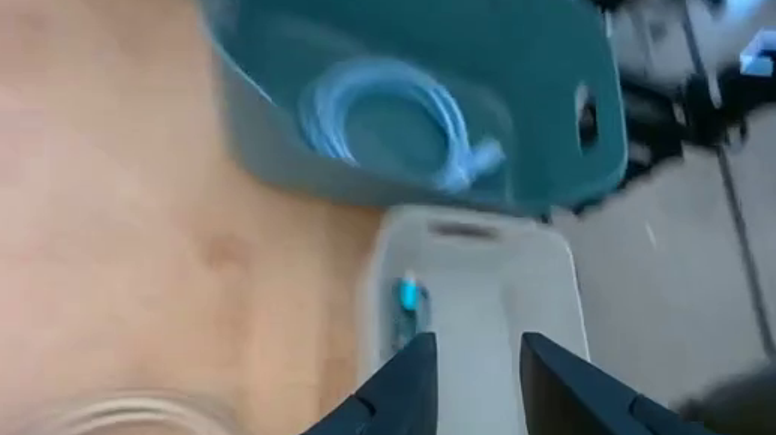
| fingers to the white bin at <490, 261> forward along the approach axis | 0.256 m. |
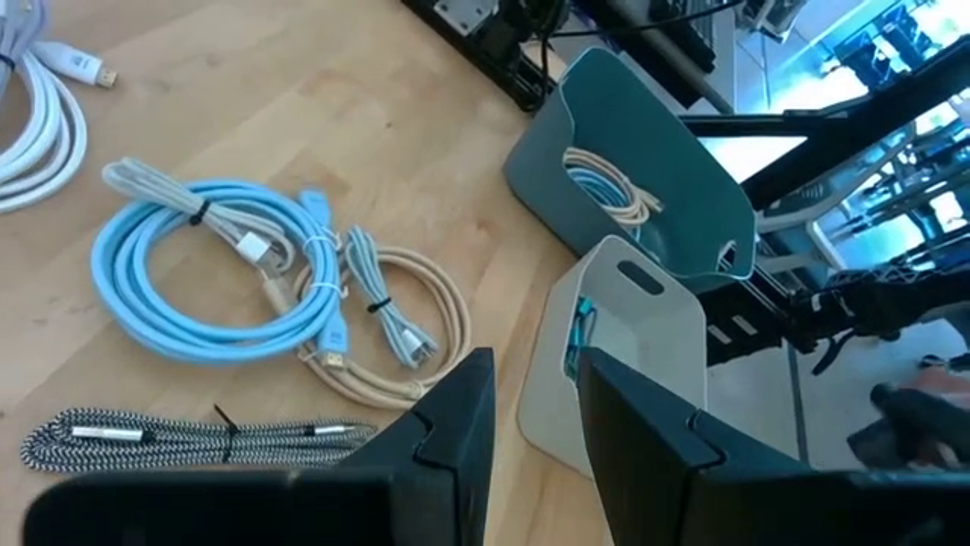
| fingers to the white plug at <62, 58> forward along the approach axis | 0.247 m. |
